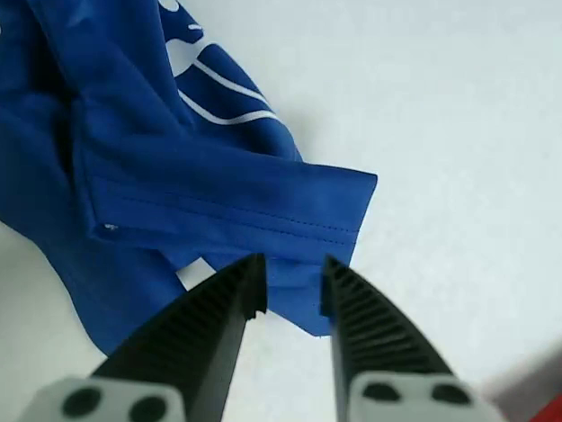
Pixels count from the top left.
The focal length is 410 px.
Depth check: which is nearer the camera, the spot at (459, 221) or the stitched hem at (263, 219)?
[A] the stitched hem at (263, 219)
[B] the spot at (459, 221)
[A]

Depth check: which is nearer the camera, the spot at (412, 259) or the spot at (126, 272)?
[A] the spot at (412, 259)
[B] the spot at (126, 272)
[B]

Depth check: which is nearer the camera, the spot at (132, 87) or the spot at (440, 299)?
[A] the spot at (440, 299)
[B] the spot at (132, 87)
[B]

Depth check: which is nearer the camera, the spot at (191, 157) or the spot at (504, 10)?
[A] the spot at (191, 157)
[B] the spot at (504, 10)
[A]

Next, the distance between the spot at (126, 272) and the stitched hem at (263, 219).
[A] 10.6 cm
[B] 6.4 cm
[B]

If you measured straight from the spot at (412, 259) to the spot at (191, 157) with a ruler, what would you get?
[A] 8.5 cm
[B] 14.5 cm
[B]

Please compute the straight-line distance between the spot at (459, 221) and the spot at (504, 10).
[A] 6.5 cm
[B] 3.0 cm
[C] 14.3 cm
[C]

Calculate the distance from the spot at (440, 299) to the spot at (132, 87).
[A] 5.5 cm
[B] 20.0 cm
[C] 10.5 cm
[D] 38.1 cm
[B]

